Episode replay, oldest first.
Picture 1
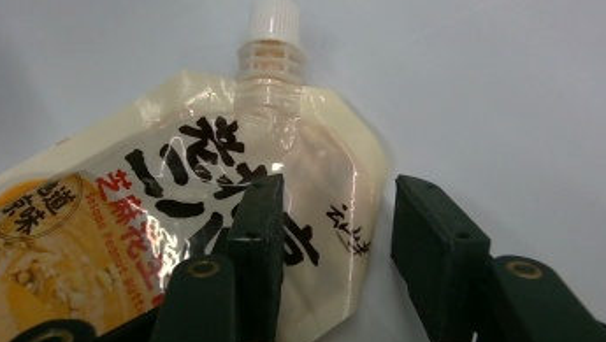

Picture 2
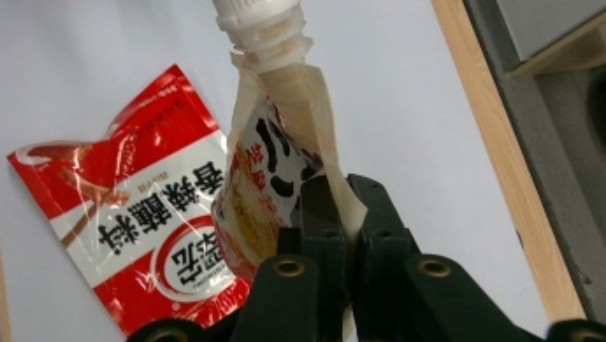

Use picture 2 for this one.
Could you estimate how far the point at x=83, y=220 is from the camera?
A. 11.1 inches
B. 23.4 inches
A

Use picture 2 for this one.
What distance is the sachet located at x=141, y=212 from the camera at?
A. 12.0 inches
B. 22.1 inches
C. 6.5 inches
A

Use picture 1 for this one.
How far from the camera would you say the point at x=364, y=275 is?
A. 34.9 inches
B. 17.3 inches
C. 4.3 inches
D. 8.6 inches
C

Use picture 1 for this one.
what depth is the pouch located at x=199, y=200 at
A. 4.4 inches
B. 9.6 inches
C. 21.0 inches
A

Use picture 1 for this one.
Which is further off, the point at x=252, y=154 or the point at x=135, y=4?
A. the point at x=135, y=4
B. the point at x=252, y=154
A

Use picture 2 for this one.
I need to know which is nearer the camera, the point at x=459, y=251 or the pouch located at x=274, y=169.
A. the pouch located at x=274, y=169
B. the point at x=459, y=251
A

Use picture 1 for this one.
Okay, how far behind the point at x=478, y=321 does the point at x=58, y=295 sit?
1.0 inches

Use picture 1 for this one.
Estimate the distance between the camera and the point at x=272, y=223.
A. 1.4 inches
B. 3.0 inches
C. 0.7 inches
B

